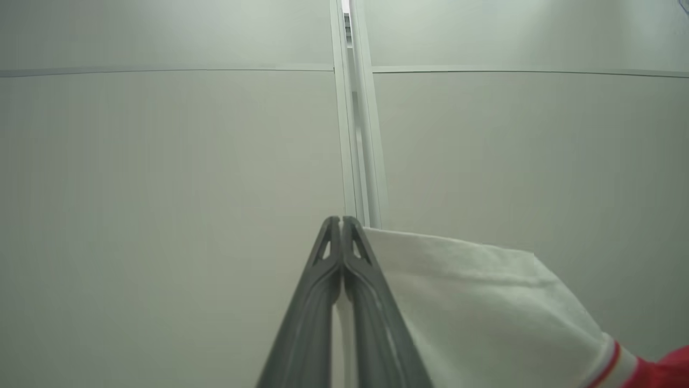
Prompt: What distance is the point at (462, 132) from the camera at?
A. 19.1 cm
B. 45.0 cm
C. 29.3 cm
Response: B. 45.0 cm

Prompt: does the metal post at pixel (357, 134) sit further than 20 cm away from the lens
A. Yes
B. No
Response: A. Yes

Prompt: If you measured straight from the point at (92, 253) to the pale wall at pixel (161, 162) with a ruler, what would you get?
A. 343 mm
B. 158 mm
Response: B. 158 mm

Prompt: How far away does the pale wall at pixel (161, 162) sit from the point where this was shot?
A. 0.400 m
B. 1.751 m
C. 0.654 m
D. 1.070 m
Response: A. 0.400 m

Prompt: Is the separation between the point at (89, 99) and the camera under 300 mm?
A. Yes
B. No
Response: B. No

